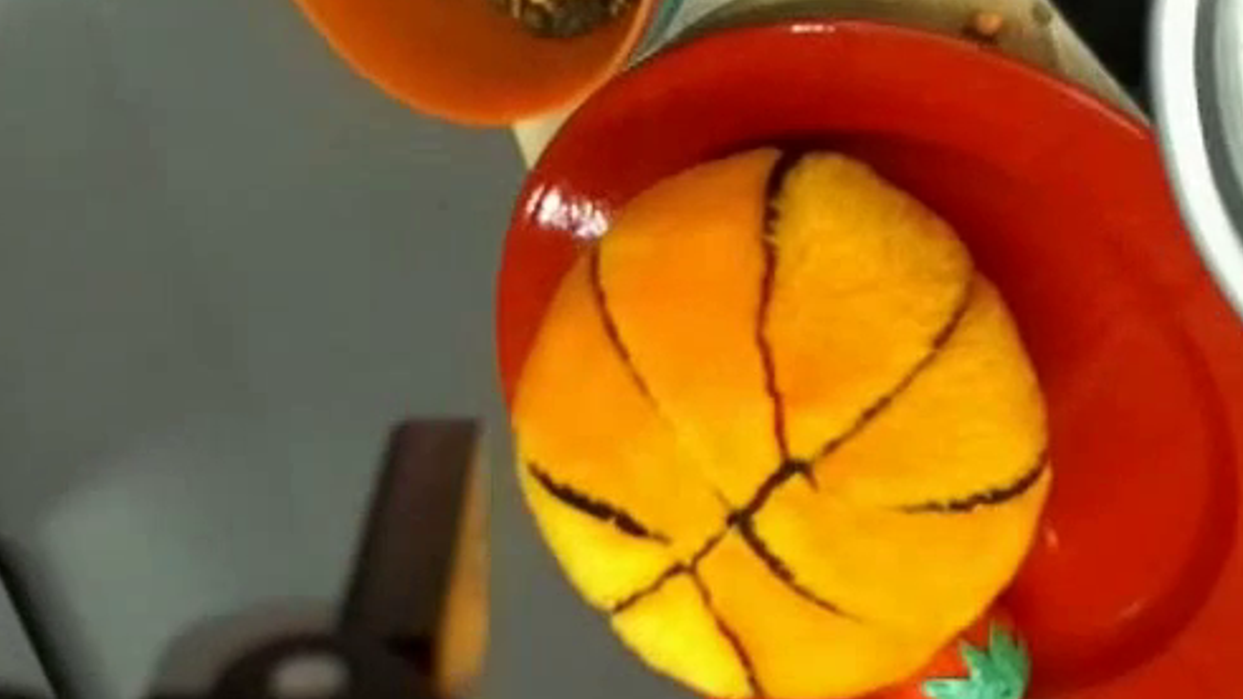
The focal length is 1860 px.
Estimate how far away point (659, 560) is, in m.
0.465
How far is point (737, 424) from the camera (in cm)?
44.4
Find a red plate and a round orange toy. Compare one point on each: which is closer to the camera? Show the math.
Red plate: pixel (1188, 586), depth ≈ 50.8 cm
Round orange toy: pixel (783, 409), depth ≈ 43.9 cm
Comparison: 43.9 < 50.8
Closer: round orange toy
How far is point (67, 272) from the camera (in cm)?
225.0
